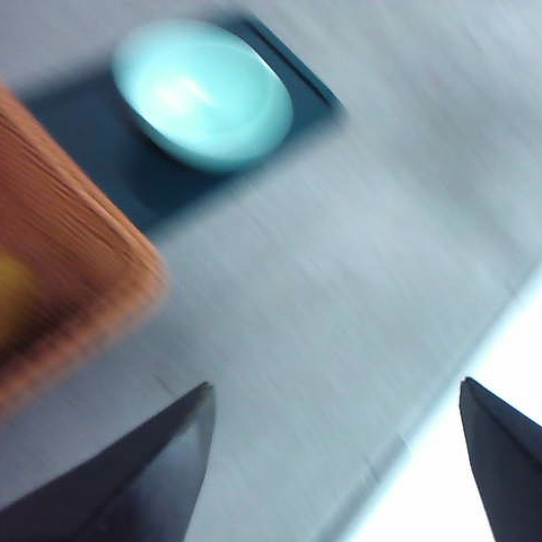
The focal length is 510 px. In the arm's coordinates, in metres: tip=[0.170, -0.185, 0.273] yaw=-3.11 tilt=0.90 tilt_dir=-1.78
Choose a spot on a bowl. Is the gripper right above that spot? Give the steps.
Bowl: pixel (203, 95)
Spot straight below the gripper: (234, 498)
Error right in the picture ≈ -0.060 m
Error up in the picture ≈ 0.329 m
Picture right, in the arm's axes = (cos(yaw), sin(yaw)) = (cos(-3.11), sin(-3.11)) = (-1.000, -0.032)
Picture up, in the arm's axes = (-sin(yaw), cos(yaw)) = (0.032, -1.000)
Move = error right × picture right + error up × picture up = -0.060 × (-1.000, -0.032) + 0.329 × (0.032, -1.000) = (0.071, -0.327) m
Goal = tip + move = (0.170, -0.185) + (0.071, -0.327) = (0.241, -0.512) m
Distance to move = √(0.071² + (-0.327)²) = 0.335 m
Lined up (within 0.02 m)? 0.335 ≥ 0.02, so no
